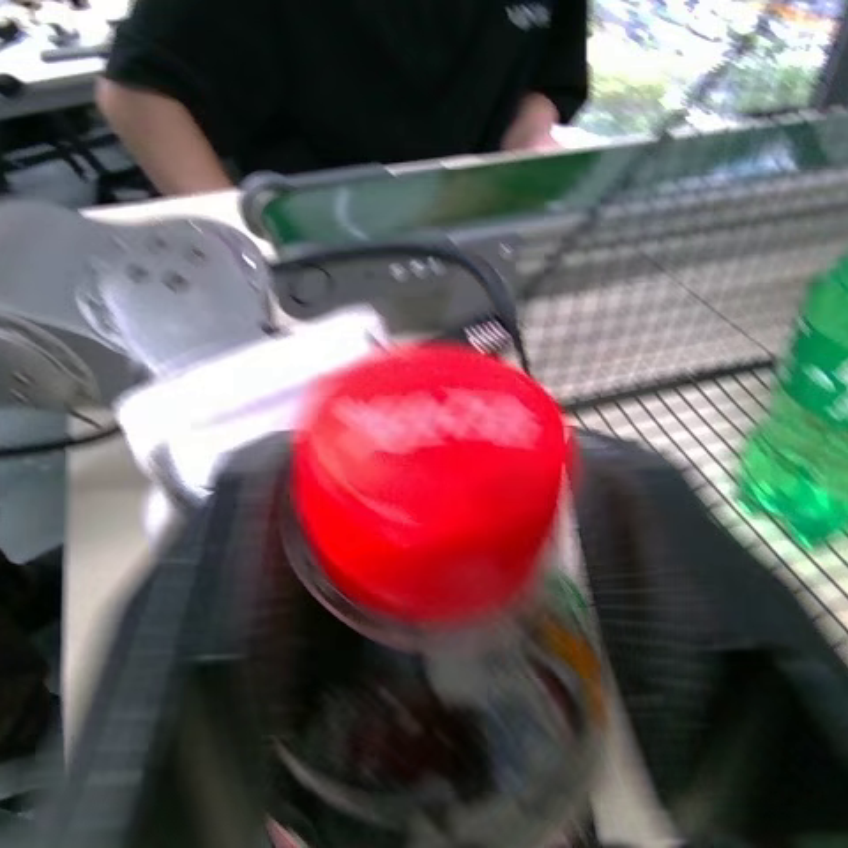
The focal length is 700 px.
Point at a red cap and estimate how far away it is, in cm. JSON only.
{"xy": [431, 460], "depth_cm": 6.9}
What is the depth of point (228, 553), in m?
0.069
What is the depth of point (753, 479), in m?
0.299
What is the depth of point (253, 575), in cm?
6.7
